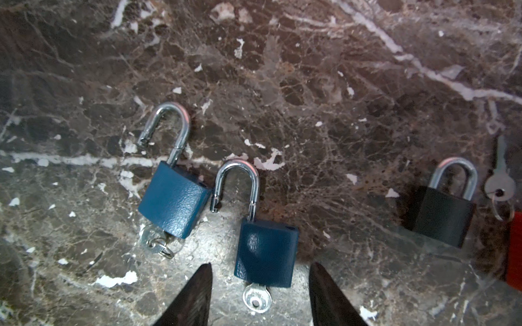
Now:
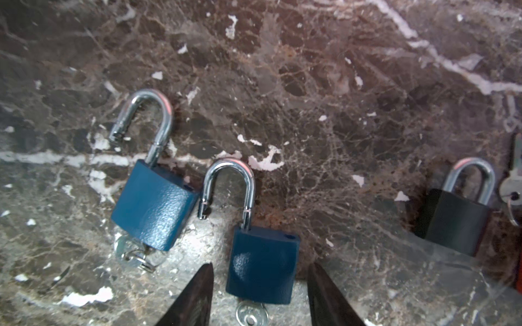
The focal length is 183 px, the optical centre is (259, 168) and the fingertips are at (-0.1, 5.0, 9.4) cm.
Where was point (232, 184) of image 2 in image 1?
[240, 182]
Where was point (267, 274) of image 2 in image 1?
[270, 260]
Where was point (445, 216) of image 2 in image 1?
[433, 211]
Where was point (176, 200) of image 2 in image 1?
[192, 194]
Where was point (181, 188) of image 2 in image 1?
[197, 185]
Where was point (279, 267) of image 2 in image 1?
[280, 255]
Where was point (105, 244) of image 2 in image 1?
[131, 233]
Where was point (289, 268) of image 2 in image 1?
[290, 256]
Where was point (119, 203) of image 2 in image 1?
[144, 198]
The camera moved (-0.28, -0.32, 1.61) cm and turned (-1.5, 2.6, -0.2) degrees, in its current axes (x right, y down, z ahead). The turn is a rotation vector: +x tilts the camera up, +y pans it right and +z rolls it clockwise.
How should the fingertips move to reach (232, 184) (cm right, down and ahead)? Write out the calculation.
In image 1: (240, 182)
Lens distortion: small
Without the rotation = (240, 182) rotated by (1.5, -2.6, 0.2) degrees = (232, 177)
Disparity in y = 177 - 184 = -7 px, too small to triangulate
Estimated depth ≈ 11.1 cm
Right of the camera = (x - centre x) * depth / focal length = (232 - 259) * 11.1 / 183 = -1.6 cm
Down from the camera = (y - centre y) * depth / focal length = (184 - 168) * 11.1 / 183 = 1.0 cm
From the fingertips = (right, down, depth) - fingertips = (-1.6, 1.0, 11.1) - (-0.1, 5.0, 9.4) = (-1.5, -4.0, 1.7) cm
Would the fingertips close on that exact spot? no
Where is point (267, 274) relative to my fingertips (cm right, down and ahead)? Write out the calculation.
In image 1: (270, 260)
Lens distortion: small
Without the rotation = (270, 260) rotated by (1.5, -2.6, 0.2) degrees = (261, 254)
Disparity in y = 254 - 274 = -20 px
Pixels from centre = 254 - 168 = 86 px
Depth = (focal length * move down - pixels from centre * move ahead) / disparity = (183 * (-0.32) - 86 * 1.61) / (-20) = (-58.56 - 138.46) / (-20) = -197.02 / (-20) = 9.9 cm
Right of the camera ≈ 0.4 cm
Down from the camera ≈ 5.3 cm
From the fingertips = (right, down, depth) - fingertips = (0.4, 5.3, 9.9) - (-0.1, 5.0, 9.4) = (0.5, 0.3, 0.5) cm
Would the fingertips close on that exact spot? yes
